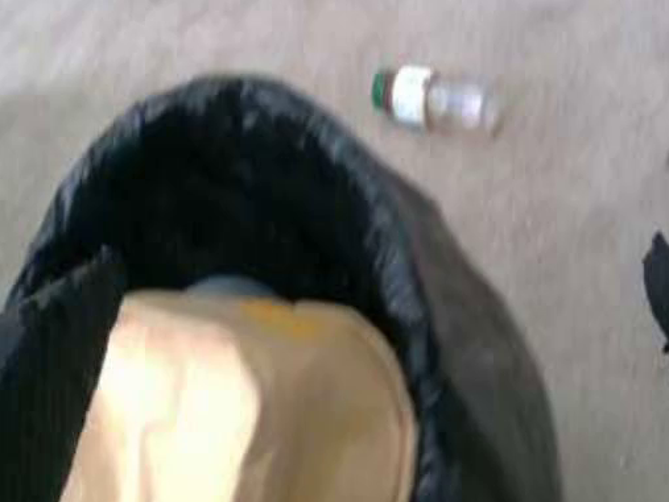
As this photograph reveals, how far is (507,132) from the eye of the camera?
0.774 m

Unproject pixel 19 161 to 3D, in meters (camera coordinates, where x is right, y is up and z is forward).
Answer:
(-0.587, 0.125, 1.191)

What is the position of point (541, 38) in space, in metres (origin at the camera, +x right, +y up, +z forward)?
(0.266, 0.206, 0.833)

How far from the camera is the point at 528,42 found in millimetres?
840

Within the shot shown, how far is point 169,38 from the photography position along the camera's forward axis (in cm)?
121.6

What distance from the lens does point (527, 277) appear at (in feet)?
2.167

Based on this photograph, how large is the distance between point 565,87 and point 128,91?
2.519ft

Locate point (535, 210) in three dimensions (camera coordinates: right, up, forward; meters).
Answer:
(0.217, 0.034, 0.700)

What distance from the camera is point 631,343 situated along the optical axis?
1.912 ft

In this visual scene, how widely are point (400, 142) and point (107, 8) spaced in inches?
33.54

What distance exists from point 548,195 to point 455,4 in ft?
1.092

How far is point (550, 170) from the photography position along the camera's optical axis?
28.27 inches

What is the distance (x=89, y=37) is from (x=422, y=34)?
782mm

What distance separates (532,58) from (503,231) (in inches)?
8.63

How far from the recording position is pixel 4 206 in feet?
3.707

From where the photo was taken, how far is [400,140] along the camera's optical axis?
835mm

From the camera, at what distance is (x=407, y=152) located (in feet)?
2.688
